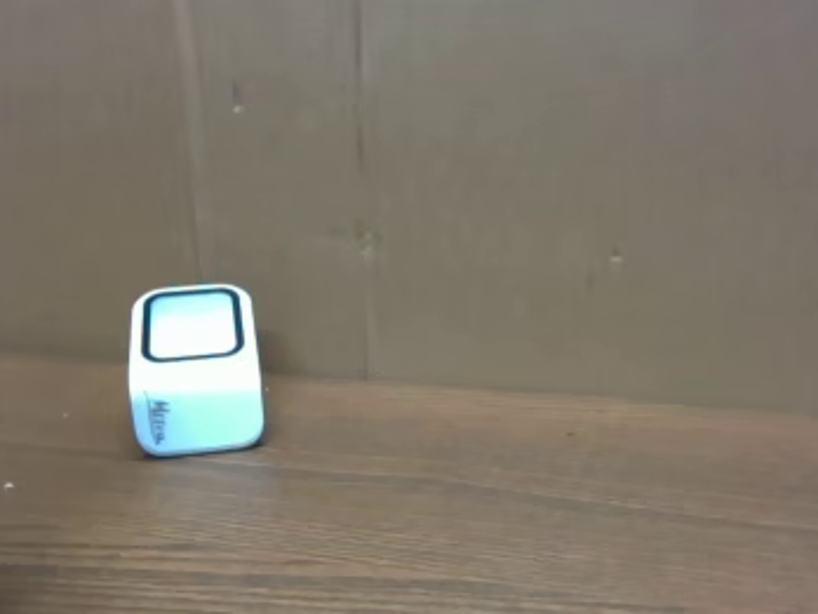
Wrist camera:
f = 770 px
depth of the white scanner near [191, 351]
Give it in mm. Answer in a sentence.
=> Along the camera's viewing axis, the white scanner near [191, 351] is 536 millimeters out.
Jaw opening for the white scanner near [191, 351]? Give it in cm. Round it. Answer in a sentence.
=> To grasp the white scanner near [191, 351], the gripper must open about 9 centimeters.
